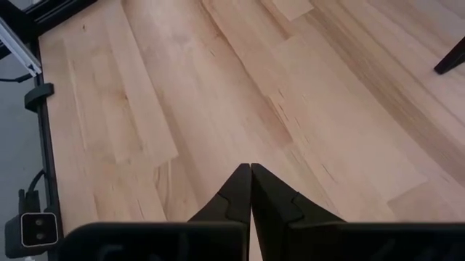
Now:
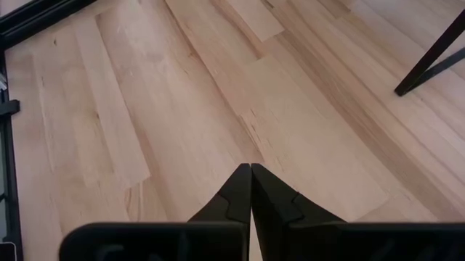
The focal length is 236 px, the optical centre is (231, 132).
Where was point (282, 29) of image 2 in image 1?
[312, 7]
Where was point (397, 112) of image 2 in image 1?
[437, 92]
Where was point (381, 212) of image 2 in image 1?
[416, 194]
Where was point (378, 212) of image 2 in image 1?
[412, 193]
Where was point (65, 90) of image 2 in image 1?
[95, 73]
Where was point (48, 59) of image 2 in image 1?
[78, 43]
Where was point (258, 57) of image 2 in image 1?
[286, 37]
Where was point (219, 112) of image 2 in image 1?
[246, 92]
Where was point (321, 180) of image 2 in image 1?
[352, 160]
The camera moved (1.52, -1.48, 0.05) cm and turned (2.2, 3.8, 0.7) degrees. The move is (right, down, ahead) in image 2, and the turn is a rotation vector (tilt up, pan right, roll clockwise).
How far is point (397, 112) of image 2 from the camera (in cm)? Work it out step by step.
Same point in image 1: (437, 92)
Lens distortion: small
Without the rotation = (437, 92) rotated by (-2.2, -3.8, -0.7) degrees = (409, 101)
Parallax in x = 409 - 397 = 12 px
Pixels from centre = 409 - 231 = 178 px
Depth = (focal length * move right - pixels from centre * move ahead) / parallax = (236 * 1.52 - 178 * 0.05) / 12 = (358.72 - 8.9) / 12 = 349.82 / 12 = 29.2 cm
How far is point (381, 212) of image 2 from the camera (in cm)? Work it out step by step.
Same point in image 1: (416, 194)
Lens distortion: small
Without the rotation = (416, 194) rotated by (-2.2, -3.8, -0.7) degrees = (394, 198)
Parallax in y = 198 - 212 = -14 px
Pixels from centre = 198 - 132 = 66 px
Depth = (focal length * move down - pixels from centre * move ahead) / parallax = (236 * (-1.48) - 66 * 0.05) / (-14) = (-349.28 - 3.3) / (-14) = -352.58 / (-14) = 25.2 cm
